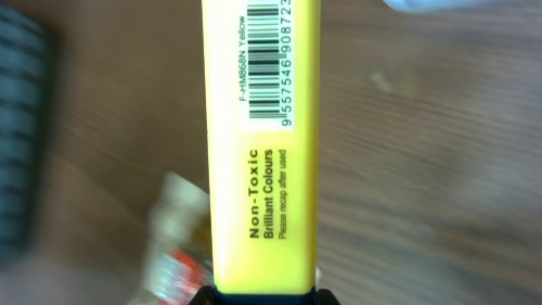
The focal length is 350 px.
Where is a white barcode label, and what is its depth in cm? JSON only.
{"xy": [266, 27], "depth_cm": 7.4}
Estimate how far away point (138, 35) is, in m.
0.364
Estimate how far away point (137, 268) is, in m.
0.360
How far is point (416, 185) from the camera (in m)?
0.198
